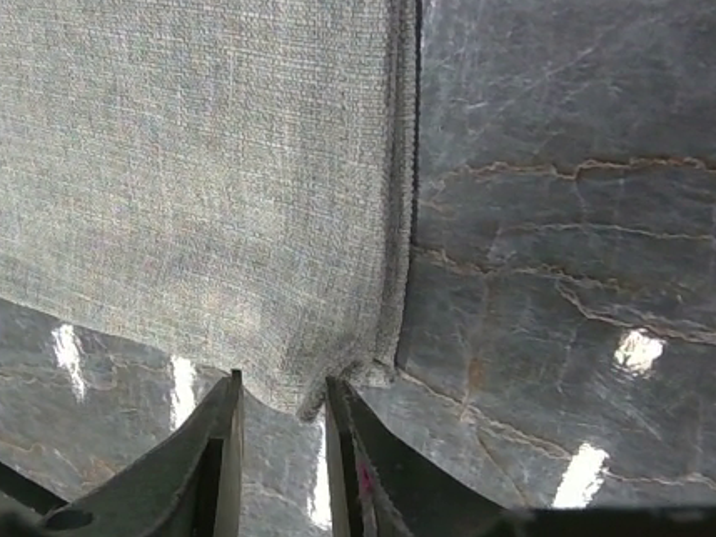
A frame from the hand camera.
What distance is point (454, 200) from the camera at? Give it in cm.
14.0
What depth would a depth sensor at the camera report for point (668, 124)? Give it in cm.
11.9
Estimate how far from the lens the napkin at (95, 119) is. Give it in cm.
16.6
